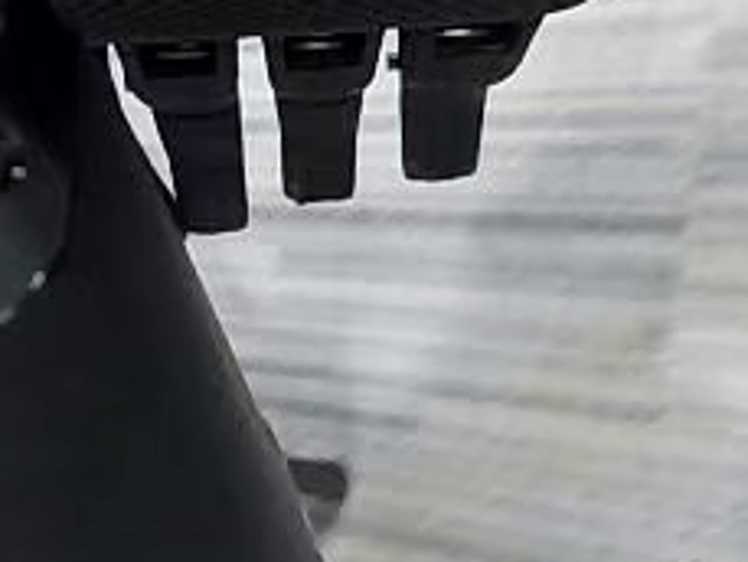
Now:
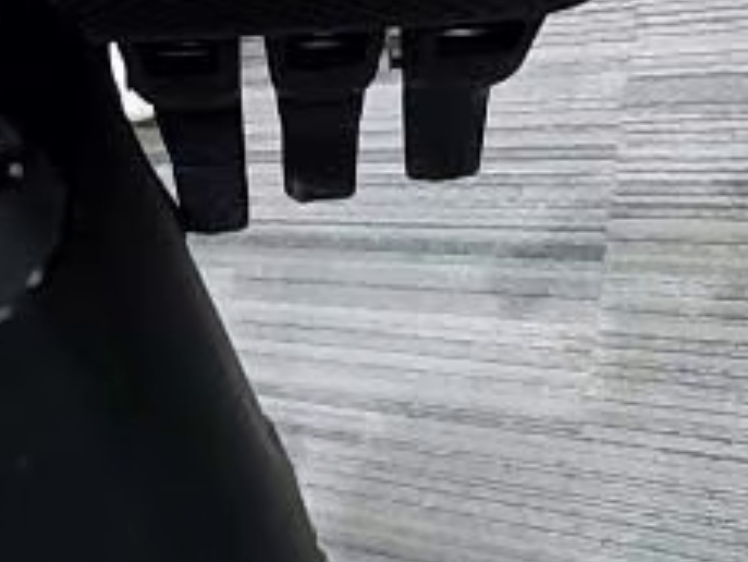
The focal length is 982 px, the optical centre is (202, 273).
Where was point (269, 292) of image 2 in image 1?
[318, 269]
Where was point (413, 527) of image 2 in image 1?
[476, 518]
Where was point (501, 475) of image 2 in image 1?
[571, 464]
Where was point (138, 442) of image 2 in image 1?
on the gripper
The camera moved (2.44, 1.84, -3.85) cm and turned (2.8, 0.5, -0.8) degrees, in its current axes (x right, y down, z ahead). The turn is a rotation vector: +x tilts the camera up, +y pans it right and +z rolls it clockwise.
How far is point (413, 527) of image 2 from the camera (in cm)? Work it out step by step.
In image 1: (476, 518)
Lens distortion: small
With the camera's turn undone = (476, 518) rotated by (-2.8, -0.5, 0.8) degrees = (467, 573)
Parallax in x = 467 - 413 = 54 px
Pixels from centre = 467 - 202 = 265 px
Depth = (focal length · move right - pixels from centre · move ahead) / parallax = (982 · 2.44 - 265 · (-3.85)) / 54 = (2396.08 - (-1020.25)) / 54 = 3416.33 / 54 = 63.3 cm
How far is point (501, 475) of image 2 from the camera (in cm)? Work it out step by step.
In image 1: (571, 464)
Lens distortion: small
With the camera's turn undone = (571, 464) rotated by (-2.8, -0.5, 0.8) degrees = (562, 519)
Parallax in x = 562 - 501 = 61 px
Pixels from centre = 562 - 202 = 360 px
Depth = (focal length · move right - pixels from centre · move ahead) / parallax = (982 · 2.44 - 360 · (-3.85)) / 61 = (2396.08 - (-1386)) / 61 = 3782.08 / 61 = 62.0 cm
